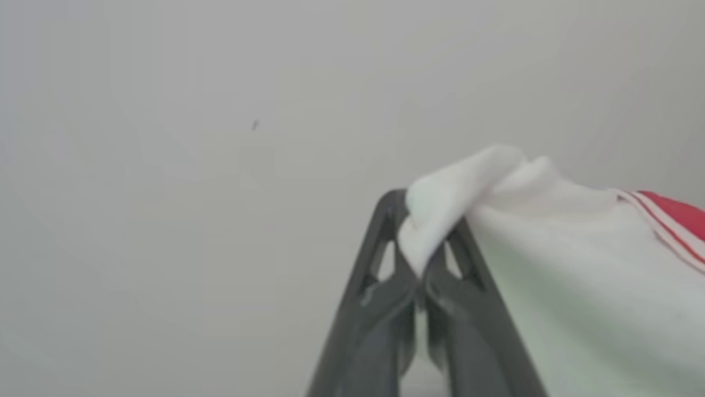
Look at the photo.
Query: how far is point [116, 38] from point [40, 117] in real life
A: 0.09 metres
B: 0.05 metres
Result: A
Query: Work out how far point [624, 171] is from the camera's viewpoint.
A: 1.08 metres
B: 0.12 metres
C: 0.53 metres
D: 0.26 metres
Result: C
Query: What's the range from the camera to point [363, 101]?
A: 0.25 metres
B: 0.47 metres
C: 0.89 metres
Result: B
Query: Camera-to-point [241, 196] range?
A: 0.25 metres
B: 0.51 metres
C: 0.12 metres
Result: B
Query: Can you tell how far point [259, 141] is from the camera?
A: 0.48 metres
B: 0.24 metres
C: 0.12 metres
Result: A
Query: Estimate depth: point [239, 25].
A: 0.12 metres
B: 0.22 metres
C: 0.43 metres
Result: C
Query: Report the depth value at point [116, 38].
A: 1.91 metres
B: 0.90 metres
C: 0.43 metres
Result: C
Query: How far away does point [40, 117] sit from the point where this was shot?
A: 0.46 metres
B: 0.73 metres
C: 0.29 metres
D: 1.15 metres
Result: A
